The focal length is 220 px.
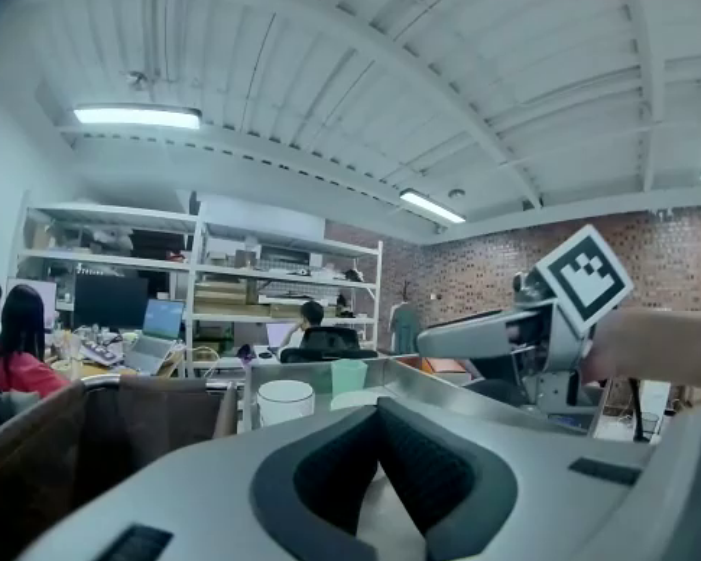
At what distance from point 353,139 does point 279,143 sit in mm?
831

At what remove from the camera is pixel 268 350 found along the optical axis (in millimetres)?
1811

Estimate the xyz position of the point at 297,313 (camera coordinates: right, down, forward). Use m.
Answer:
(-0.513, 0.307, 2.053)

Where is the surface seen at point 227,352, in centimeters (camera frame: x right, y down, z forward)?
(-124.8, 69.9, 200.5)

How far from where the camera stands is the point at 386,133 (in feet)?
6.455

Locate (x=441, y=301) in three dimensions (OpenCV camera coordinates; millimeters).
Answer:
(1664, 376, 3746)

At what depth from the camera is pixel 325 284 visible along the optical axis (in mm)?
2484

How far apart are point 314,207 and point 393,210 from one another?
123.7cm

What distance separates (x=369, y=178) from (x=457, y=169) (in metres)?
1.142

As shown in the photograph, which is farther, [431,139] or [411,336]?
[411,336]

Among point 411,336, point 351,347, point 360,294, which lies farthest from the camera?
point 360,294

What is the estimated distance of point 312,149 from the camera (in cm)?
233.7

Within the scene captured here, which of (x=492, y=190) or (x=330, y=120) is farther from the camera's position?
(x=492, y=190)

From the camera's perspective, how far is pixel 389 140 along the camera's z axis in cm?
206.4

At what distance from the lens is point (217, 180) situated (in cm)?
239.2

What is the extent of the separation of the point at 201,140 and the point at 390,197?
2.417m

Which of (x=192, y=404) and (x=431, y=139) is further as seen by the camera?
(x=431, y=139)

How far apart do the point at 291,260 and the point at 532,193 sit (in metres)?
6.832

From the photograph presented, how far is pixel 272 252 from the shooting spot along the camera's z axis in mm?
7369

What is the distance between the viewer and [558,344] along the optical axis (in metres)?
0.114

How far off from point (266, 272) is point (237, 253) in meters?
0.422

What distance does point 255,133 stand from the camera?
2.059m

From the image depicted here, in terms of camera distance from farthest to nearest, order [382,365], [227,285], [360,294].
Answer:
[360,294]
[227,285]
[382,365]
